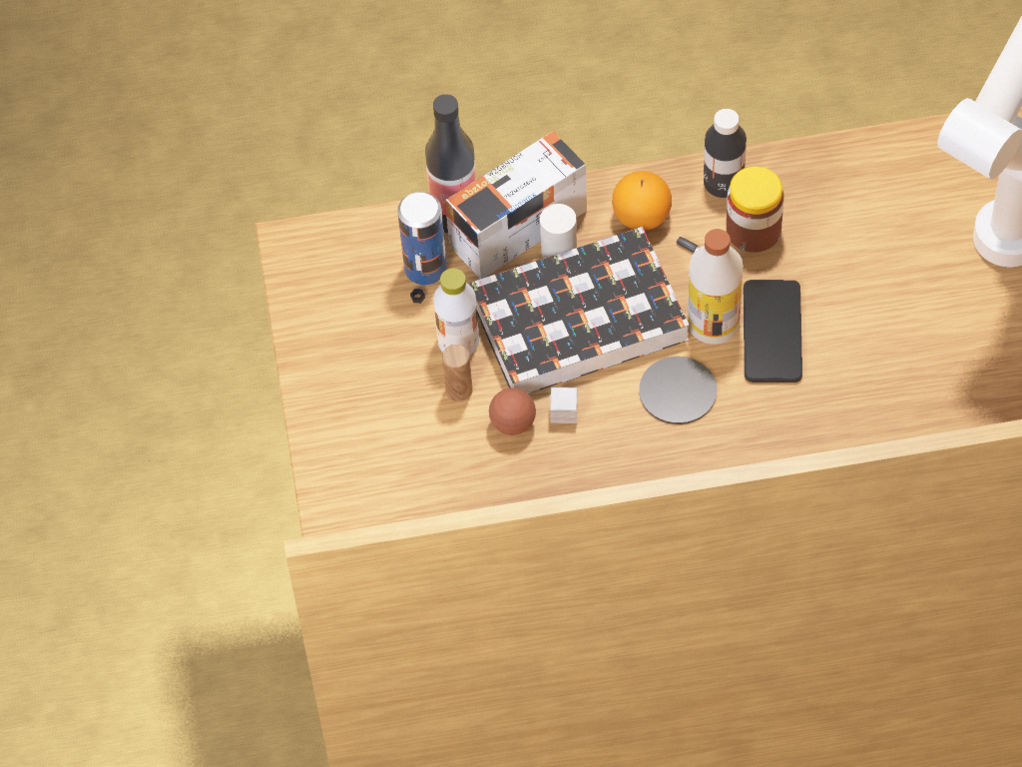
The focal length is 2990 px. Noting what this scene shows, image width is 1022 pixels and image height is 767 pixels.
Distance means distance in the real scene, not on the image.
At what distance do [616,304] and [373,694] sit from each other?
60.4 centimetres

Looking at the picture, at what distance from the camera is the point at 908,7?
4886mm

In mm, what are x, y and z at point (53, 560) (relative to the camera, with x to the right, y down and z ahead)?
(-674, 261, 4403)

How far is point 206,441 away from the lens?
4501mm

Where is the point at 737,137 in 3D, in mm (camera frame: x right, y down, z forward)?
(278, -303, 3683)

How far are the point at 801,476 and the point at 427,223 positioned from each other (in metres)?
0.71

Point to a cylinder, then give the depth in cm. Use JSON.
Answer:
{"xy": [457, 373], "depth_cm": 356.8}

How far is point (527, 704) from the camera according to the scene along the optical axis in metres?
3.44

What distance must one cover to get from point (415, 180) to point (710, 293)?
1.26m

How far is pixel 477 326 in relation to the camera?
3636 millimetres

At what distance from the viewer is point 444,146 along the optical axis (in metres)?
3.62

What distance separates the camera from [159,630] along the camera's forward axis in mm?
4337

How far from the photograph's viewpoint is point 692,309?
11.875ft

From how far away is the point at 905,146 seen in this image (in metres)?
3.80

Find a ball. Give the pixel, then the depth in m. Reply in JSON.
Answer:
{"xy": [512, 411], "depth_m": 3.554}

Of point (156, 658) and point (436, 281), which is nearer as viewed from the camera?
point (436, 281)

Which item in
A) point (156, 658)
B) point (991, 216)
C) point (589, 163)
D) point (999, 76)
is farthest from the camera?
point (589, 163)

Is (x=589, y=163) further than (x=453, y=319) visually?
Yes

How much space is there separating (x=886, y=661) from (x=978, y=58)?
5.249ft
